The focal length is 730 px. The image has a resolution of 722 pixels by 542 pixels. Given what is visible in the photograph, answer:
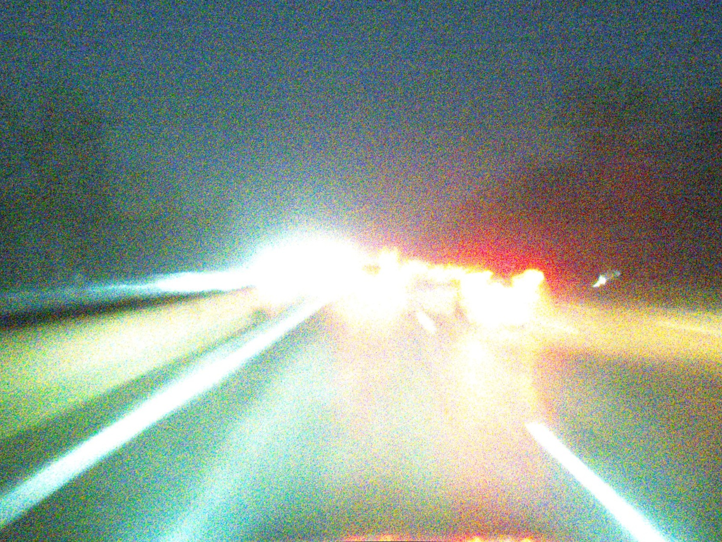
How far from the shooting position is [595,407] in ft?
26.5

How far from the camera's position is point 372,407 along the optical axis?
25.9ft

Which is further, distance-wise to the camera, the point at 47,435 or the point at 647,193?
the point at 647,193

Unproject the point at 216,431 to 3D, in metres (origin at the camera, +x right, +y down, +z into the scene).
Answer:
(-1.37, 1.45, 6.96)

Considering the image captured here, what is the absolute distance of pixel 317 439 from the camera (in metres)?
6.55

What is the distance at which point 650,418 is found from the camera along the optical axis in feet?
24.5

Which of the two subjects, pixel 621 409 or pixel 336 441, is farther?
pixel 621 409

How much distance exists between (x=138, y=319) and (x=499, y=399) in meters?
5.47

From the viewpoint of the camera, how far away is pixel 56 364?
7951 millimetres

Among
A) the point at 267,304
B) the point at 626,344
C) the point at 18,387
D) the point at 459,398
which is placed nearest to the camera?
the point at 18,387

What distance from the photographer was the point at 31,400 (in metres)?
7.23

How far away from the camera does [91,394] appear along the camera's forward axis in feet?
27.8

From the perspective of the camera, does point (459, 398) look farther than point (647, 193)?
No

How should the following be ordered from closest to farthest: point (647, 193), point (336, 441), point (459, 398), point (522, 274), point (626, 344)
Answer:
point (336, 441) < point (459, 398) < point (626, 344) < point (522, 274) < point (647, 193)

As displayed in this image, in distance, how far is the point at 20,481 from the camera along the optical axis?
17.2 feet

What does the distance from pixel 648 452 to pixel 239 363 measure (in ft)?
23.5

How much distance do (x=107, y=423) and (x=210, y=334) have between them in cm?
812

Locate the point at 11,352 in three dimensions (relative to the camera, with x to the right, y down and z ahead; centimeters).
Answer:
(-331, 73, 705)

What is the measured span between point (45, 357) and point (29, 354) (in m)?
0.33

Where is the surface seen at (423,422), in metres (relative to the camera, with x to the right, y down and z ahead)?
(0.63, 1.46, 7.38)

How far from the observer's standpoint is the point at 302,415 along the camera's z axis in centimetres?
767

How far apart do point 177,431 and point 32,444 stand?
121 centimetres

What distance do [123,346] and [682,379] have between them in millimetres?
7911
